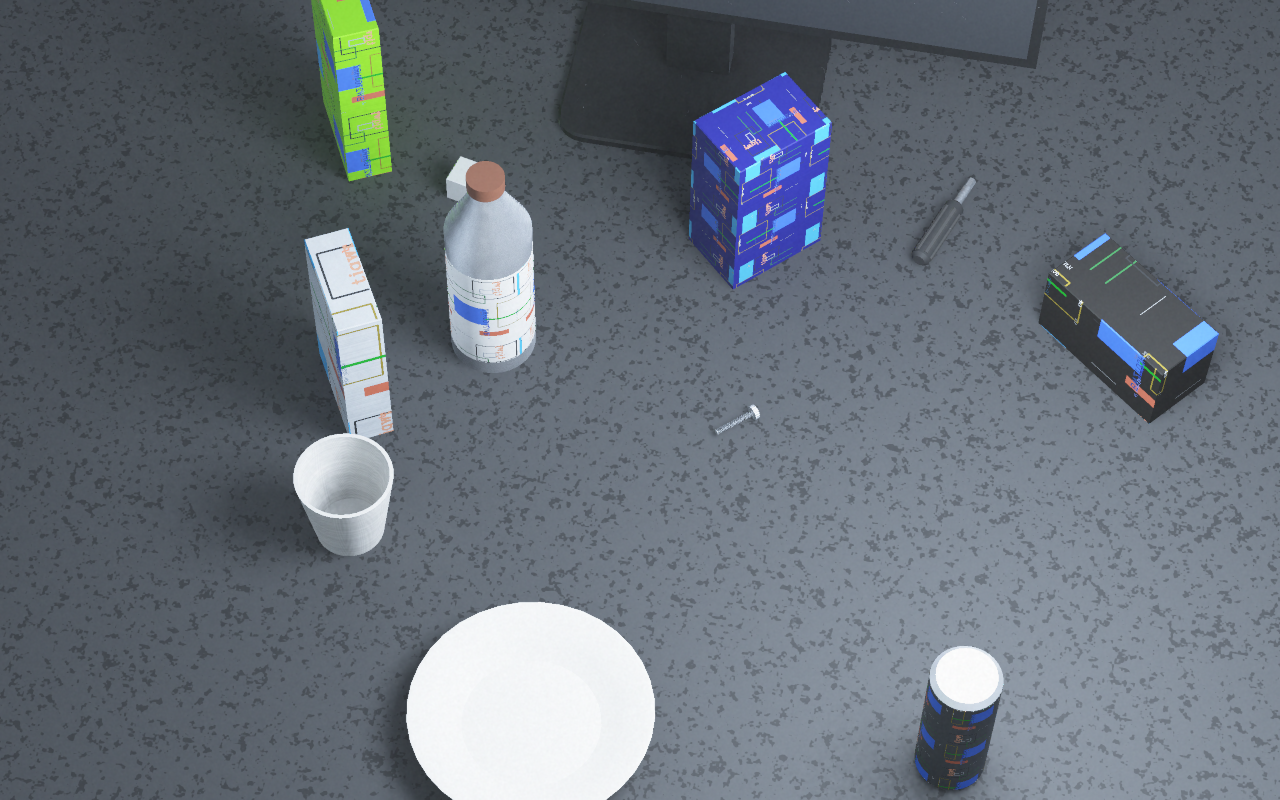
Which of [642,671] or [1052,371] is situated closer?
[642,671]

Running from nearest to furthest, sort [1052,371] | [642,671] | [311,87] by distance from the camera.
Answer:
[642,671] → [1052,371] → [311,87]

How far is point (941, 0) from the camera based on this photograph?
8.146 feet

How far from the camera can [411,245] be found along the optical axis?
2535 mm

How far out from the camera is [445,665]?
2295mm

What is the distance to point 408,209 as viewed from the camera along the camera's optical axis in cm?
255.6

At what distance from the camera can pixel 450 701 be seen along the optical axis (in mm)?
2287

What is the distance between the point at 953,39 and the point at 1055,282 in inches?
9.19

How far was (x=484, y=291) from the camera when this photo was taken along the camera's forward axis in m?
2.369

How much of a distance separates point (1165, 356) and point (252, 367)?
28.99 inches

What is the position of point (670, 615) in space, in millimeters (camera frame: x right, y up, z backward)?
(24, -167, -2340)

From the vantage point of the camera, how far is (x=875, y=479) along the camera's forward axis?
241.1 cm

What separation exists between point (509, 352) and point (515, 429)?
0.208 feet

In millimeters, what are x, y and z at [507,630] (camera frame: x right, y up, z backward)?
(-102, -177, -2314)

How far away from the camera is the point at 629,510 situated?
239.3cm

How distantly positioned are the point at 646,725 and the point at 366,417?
0.350 metres
